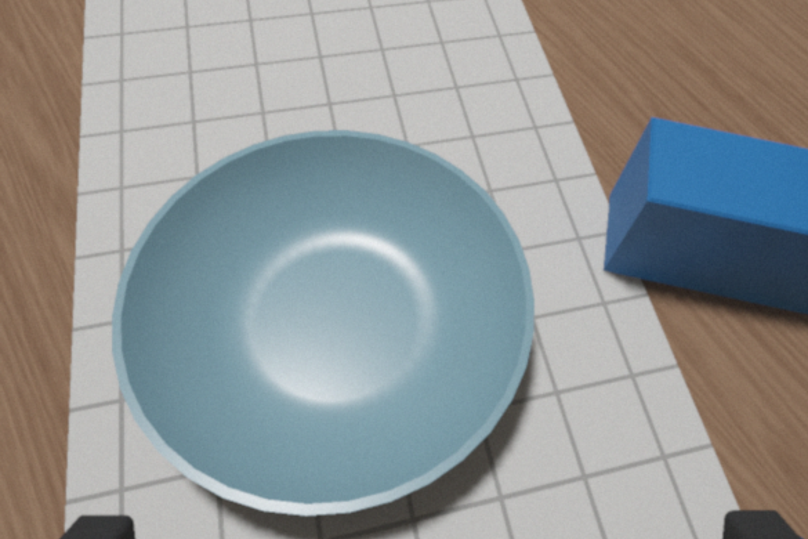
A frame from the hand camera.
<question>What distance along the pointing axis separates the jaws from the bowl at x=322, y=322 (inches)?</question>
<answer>That'd be 5.3 inches.</answer>
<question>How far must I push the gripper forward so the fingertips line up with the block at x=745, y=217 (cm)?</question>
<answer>11.6 centimetres from the fingertips.</answer>
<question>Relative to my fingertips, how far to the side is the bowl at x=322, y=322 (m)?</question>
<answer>Around 0.043 metres to the left.</answer>
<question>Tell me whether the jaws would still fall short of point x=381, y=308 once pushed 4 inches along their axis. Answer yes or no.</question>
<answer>yes</answer>
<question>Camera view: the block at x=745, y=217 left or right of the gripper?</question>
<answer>Right, that's it.</answer>
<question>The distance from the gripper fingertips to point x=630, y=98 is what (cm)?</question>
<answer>Around 26.7 centimetres, I'd say.</answer>
